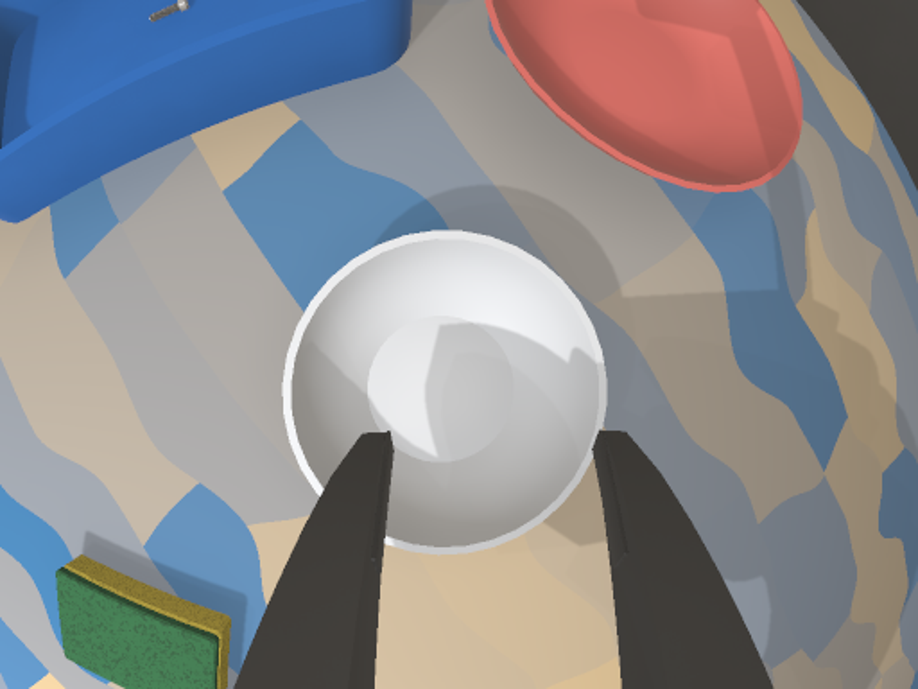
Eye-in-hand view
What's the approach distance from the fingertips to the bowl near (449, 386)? about 0.043 m
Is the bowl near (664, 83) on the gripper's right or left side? right
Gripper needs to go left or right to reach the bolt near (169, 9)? left
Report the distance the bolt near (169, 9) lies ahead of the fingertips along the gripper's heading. about 0.160 m
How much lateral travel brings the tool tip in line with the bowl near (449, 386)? left by 0.015 m
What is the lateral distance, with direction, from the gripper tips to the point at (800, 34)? right by 0.240 m
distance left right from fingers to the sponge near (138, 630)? left by 0.154 m
